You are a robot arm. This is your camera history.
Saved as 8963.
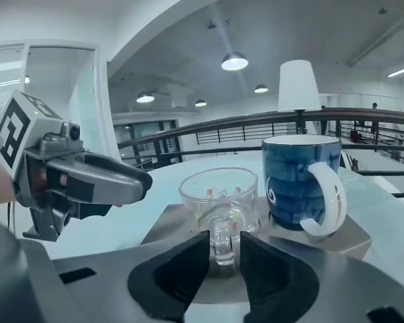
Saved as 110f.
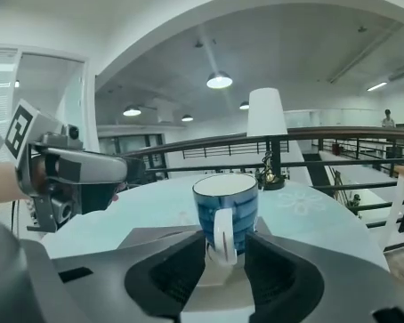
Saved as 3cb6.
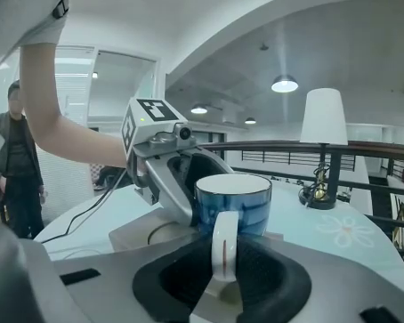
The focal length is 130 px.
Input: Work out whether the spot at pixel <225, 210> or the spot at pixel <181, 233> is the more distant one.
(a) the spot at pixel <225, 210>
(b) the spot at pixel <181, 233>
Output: b
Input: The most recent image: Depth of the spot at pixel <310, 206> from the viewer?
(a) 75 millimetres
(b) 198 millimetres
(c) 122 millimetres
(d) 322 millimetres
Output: d
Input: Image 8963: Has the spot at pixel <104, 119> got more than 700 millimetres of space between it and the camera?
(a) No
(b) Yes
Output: b
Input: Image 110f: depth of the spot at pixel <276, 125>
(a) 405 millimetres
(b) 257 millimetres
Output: a
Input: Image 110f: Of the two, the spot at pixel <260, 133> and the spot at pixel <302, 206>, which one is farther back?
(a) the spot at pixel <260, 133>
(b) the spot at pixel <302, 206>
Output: a
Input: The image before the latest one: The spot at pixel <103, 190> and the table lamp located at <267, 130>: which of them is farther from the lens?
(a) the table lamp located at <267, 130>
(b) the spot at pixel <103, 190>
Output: a
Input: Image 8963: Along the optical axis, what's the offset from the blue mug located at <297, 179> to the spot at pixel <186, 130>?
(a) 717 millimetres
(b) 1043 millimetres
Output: b
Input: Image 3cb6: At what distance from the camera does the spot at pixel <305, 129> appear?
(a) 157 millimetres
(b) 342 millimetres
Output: b
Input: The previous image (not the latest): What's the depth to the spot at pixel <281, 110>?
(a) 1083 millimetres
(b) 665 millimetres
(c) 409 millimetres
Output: c
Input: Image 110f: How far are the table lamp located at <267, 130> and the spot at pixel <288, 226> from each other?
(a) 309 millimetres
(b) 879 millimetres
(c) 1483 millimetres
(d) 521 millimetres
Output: a
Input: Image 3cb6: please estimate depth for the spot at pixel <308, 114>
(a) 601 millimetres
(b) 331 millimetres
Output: b
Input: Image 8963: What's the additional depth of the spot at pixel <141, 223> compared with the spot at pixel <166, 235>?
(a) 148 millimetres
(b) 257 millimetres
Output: a
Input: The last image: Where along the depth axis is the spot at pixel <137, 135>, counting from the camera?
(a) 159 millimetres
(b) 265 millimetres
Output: a
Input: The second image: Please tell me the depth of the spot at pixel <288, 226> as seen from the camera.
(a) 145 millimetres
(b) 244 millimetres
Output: b
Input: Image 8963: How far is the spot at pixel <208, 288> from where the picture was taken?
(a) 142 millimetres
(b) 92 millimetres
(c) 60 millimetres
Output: b
